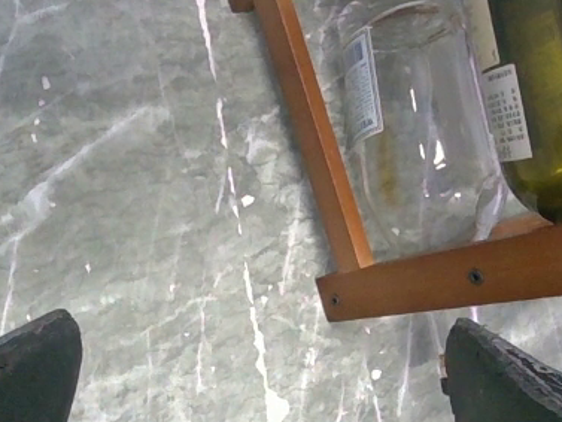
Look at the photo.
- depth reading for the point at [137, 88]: 36.5 centimeters.
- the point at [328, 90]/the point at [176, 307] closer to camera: The point at [176, 307].
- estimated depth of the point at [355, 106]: 43.0 centimeters.
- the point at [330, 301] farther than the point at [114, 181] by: 5.3 centimeters.
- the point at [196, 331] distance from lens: 35.3 centimeters.
